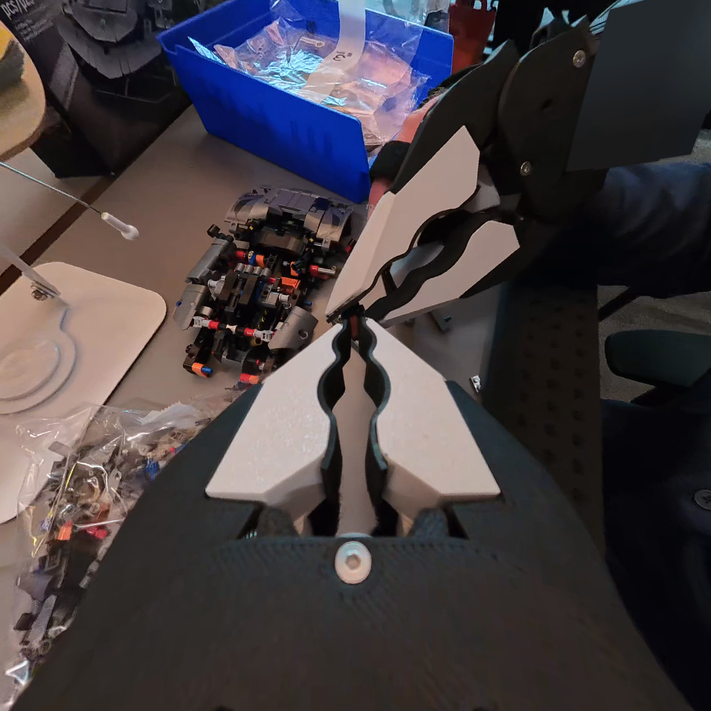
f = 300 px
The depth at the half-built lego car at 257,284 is two hundred fifty-seven millimetres.
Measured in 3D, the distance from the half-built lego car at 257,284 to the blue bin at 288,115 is two hundred fourteen millimetres.
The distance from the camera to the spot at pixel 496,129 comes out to one hundred thirty-three millimetres.
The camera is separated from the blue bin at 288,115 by three hundred twenty-six millimetres.
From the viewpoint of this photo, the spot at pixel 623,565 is two hundred seventy-eight millimetres away.
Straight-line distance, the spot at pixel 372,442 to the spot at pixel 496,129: one hundred forty-seven millimetres.
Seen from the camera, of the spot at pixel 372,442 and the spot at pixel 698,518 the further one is the spot at pixel 698,518.
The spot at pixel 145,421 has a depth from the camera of two hundred thirty-three millimetres.
